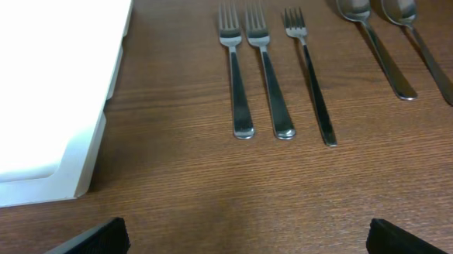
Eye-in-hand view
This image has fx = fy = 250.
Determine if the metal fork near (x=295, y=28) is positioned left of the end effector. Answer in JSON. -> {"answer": false}
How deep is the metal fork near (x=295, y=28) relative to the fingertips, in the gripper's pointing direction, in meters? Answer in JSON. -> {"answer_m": 0.26}
